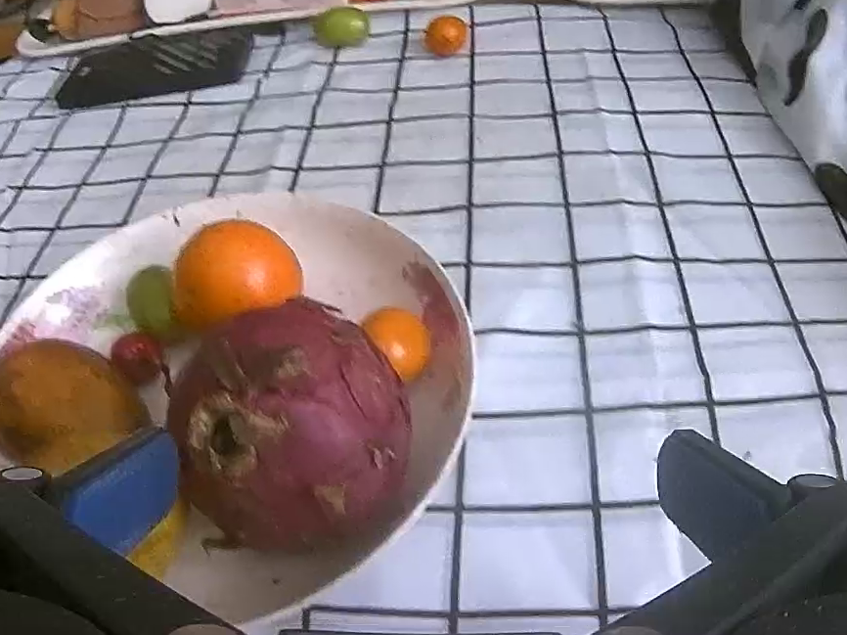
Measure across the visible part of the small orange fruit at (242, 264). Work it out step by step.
Physical size ≈ 4.9 cm
Edges: (173, 287), (292, 249)
Size in pixels = √((292 − 173)² + (287 − 249)²) = 125 px
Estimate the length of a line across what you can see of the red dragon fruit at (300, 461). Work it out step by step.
Physical size ≈ 6.9 cm
Edges: (257, 310), (324, 543)
Size in pixels = √((324 − 257)² + (543 − 310)²) = 242 px
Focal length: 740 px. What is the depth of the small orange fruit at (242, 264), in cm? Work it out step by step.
Depth = focal length × physical size / size in pixels = 740 × 4.9 / 125 = 29.0 cm
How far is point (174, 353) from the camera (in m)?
0.293
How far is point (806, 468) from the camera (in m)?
0.232
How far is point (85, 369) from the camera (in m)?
0.248
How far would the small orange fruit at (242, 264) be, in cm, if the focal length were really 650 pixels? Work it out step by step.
Depth = focal length × physical size / size in pixels = 650 × 4.9 / 125 = 25.5 cm
